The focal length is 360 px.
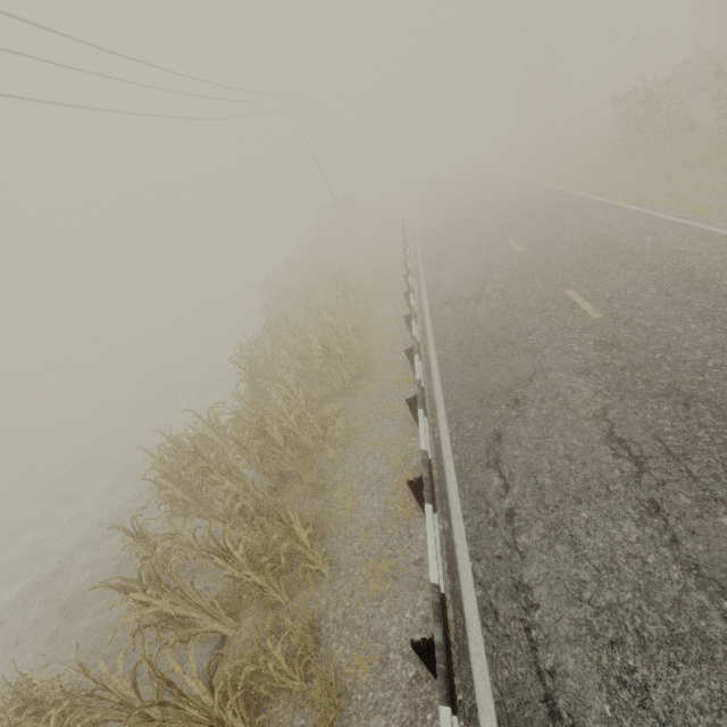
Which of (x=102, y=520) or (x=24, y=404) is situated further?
(x=24, y=404)

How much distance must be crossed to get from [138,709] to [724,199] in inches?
632

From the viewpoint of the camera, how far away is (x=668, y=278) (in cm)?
782

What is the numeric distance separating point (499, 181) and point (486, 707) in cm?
2836

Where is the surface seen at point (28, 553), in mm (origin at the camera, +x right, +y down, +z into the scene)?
(-10145, 5770, 11023)

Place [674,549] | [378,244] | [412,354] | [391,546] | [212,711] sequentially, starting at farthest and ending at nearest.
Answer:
[378,244] > [412,354] > [391,546] > [674,549] > [212,711]

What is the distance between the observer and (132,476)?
1235 cm

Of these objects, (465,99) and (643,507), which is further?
(465,99)

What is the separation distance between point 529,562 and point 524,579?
0.71ft

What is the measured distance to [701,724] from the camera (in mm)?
2875

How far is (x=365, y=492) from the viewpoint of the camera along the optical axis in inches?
268

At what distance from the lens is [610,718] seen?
3115 mm

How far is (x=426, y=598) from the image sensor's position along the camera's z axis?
476cm

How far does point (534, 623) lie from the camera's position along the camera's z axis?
12.8 ft

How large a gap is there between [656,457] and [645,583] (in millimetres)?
1708

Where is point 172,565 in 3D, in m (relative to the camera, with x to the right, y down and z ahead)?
(-2.96, 3.12, 5.63)

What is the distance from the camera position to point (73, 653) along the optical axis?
6.96 metres

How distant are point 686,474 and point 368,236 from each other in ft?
86.0

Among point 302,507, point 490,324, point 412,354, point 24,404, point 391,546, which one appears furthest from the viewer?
point 24,404

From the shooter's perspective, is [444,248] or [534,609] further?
[444,248]

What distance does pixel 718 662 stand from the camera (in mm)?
3088
